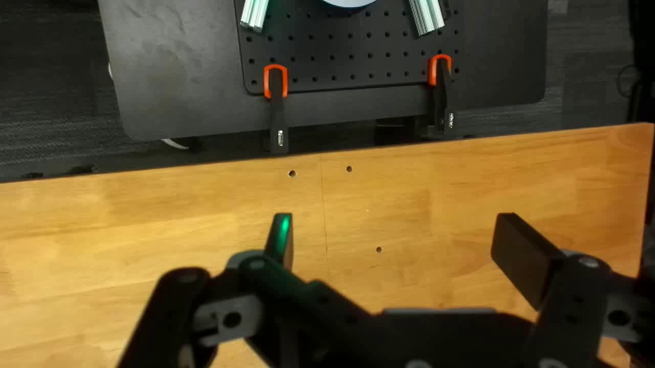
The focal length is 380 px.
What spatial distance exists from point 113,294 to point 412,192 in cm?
42.8

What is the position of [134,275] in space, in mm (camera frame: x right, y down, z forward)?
(-249, 116, 484)

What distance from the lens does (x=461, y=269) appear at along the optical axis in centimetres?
59.7

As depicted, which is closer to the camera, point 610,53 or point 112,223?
point 112,223

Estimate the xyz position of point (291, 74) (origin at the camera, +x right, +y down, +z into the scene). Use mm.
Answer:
(-51, -153, 515)

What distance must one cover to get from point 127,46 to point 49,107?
36.41 inches

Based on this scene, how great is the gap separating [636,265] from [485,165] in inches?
14.87

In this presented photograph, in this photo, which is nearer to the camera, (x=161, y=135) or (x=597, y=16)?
(x=161, y=135)

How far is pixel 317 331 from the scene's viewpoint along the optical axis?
0.271ft

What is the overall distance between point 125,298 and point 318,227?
0.267 m

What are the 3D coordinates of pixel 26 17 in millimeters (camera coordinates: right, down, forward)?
(-890, -496, 1109)

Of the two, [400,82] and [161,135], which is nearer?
[161,135]

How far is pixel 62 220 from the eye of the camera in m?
0.456

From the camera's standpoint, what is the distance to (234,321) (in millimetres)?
113

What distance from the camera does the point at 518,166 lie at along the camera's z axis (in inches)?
23.31

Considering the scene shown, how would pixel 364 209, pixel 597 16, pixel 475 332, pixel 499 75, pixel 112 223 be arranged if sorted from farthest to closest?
pixel 597 16
pixel 499 75
pixel 364 209
pixel 112 223
pixel 475 332

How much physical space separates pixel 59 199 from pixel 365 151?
0.389 metres

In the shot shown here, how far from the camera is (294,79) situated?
1.713 feet

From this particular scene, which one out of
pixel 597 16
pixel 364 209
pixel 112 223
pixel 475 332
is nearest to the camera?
pixel 475 332

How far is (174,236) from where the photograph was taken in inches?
19.22

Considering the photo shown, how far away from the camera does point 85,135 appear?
119.3 centimetres

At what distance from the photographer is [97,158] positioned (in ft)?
3.962

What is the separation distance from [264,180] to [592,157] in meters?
0.537
